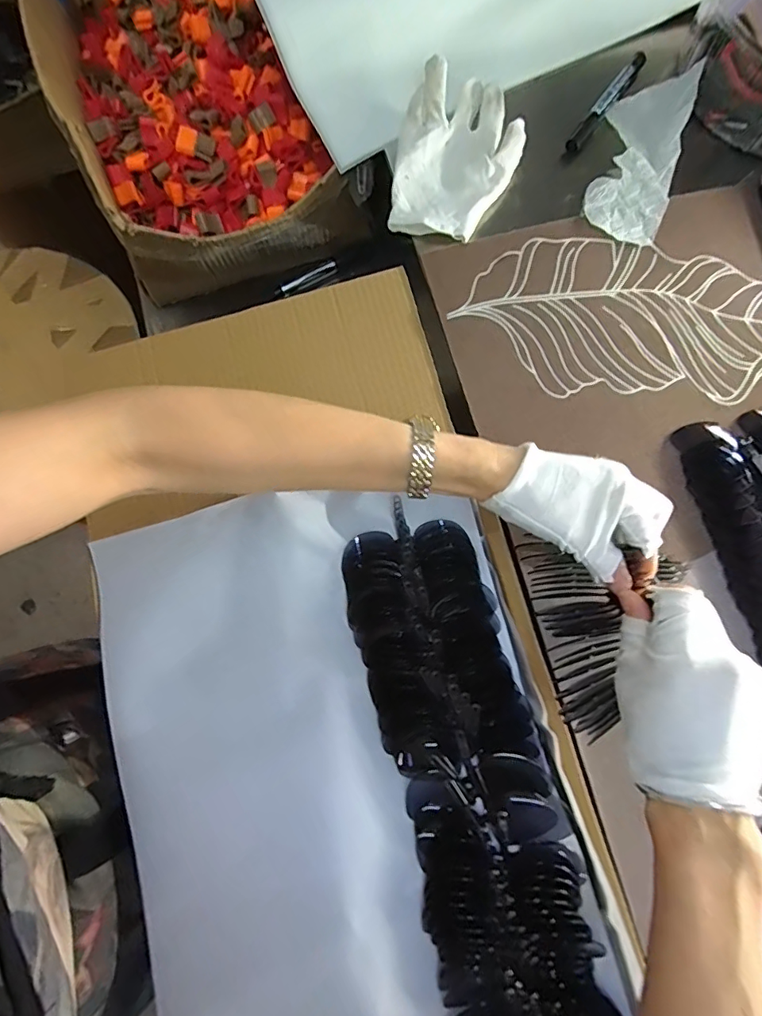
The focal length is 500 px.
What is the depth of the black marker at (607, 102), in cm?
48.2
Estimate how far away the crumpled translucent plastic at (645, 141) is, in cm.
46.5
